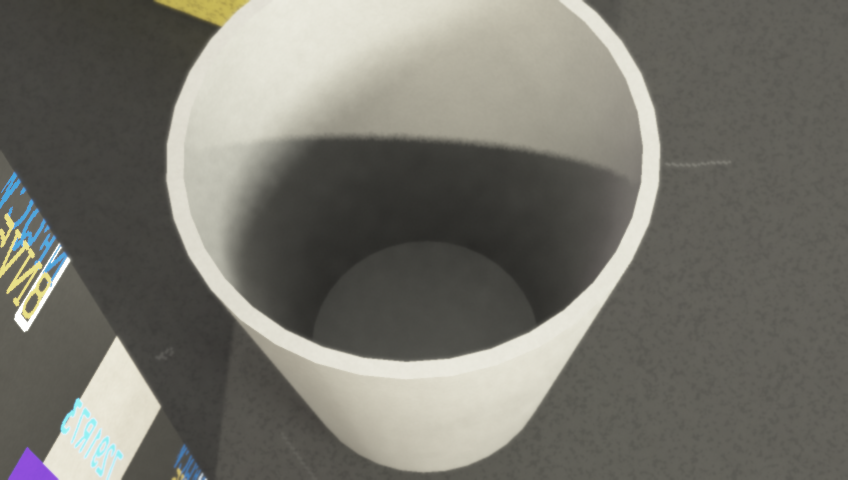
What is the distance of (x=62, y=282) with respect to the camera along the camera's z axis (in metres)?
0.207

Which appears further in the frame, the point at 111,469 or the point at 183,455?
the point at 183,455

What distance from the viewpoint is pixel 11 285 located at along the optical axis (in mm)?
192

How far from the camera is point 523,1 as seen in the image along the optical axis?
26.5 cm

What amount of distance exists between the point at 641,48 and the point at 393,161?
0.093 meters

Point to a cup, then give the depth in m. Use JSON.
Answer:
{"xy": [415, 205], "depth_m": 0.334}

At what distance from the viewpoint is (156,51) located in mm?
378

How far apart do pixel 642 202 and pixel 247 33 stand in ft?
0.263

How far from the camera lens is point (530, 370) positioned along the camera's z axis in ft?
0.811

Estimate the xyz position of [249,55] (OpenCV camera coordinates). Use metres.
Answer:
(-0.033, -0.035, 0.264)

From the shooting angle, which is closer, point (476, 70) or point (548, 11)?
point (548, 11)

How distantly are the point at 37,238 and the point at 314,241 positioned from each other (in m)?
0.132

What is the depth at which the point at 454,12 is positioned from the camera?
0.903 feet

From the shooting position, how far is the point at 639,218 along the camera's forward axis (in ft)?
0.784

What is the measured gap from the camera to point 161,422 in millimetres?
273

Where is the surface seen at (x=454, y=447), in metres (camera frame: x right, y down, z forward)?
(0.007, 0.044, 0.298)

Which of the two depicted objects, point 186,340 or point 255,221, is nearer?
point 255,221

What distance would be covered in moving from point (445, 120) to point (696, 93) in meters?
0.093
